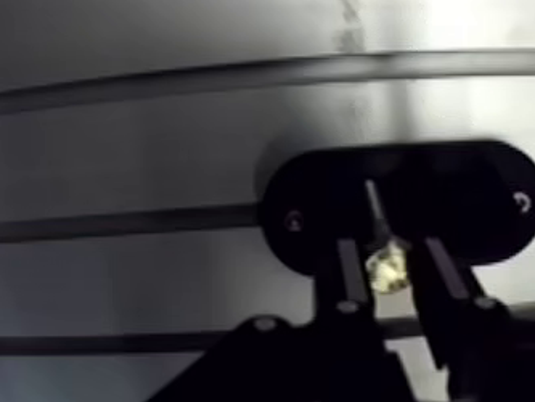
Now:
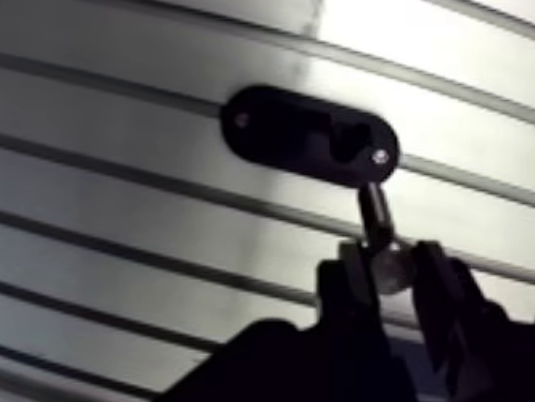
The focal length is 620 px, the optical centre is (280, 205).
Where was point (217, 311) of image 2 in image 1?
out of view
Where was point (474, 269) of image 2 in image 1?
out of view
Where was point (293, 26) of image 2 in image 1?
[322, 44]
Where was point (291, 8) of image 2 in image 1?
[309, 17]
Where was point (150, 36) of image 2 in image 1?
[107, 133]
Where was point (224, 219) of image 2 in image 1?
hidden
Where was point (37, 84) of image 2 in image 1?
out of view
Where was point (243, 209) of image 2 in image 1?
hidden
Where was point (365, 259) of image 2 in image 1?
on the gripper
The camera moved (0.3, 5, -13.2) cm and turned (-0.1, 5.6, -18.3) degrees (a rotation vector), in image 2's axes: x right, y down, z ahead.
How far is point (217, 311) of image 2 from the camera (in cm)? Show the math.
Match in image 1: out of view, so can't triangulate
Estimated depth ~ 38.6 cm
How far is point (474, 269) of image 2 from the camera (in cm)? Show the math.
Match in image 1: out of view, so can't triangulate
Estimated depth ~ 38.3 cm
